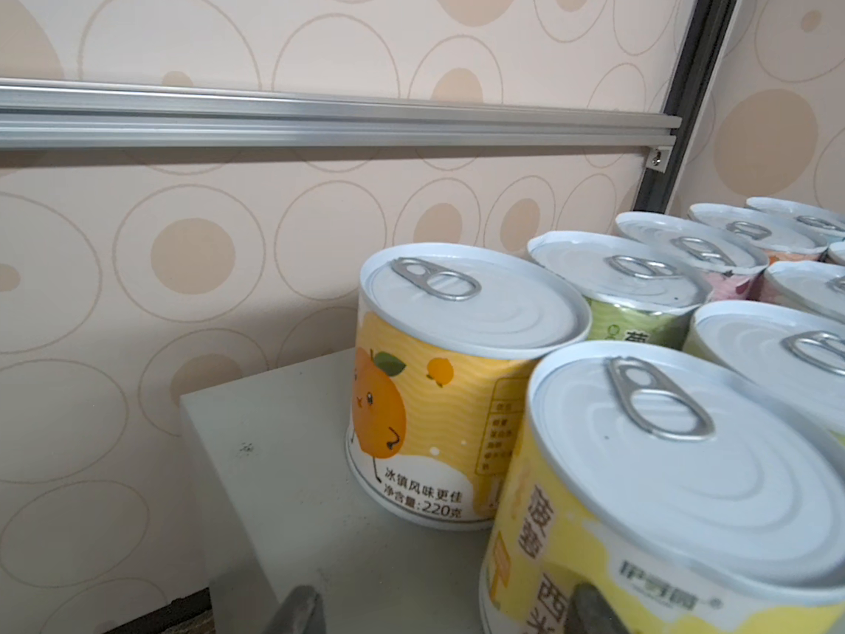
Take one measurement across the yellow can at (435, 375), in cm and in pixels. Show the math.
Real size ≈ 9.5 cm
Endpoints: (374, 498), (498, 253)
Apparent size = sqrt((498 - 374)^2 + (498 - 253)^2) = 275 px
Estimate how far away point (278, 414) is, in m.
0.19
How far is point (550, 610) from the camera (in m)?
0.10
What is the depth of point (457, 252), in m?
0.19
